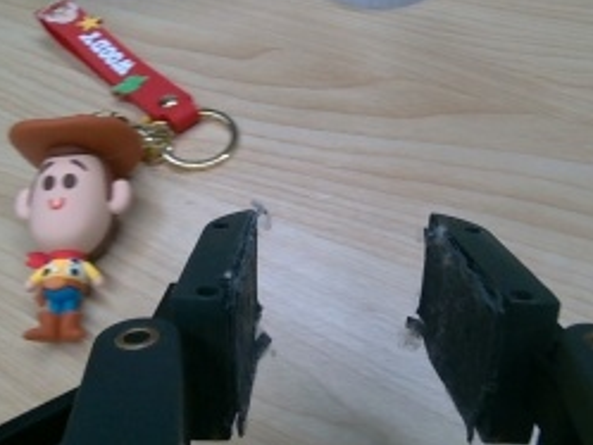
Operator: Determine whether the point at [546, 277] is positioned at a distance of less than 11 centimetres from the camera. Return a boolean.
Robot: false
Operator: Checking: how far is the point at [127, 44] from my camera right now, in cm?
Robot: 24.0
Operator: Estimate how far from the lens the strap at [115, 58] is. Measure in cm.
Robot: 22.1
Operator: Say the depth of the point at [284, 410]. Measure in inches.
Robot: 5.2
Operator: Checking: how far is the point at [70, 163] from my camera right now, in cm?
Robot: 15.8
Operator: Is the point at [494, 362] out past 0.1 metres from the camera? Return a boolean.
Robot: false
